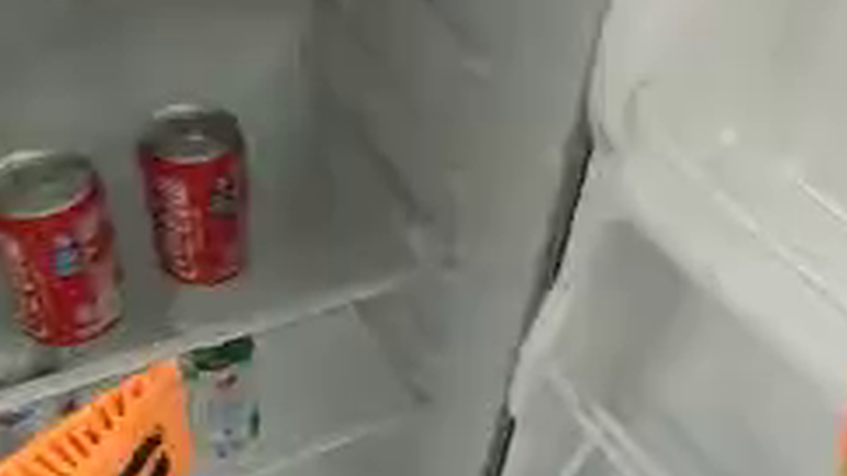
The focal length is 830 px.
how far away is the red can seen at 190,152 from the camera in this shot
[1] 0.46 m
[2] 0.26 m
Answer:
[1] 0.46 m
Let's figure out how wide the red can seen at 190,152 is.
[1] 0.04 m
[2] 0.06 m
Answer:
[2] 0.06 m
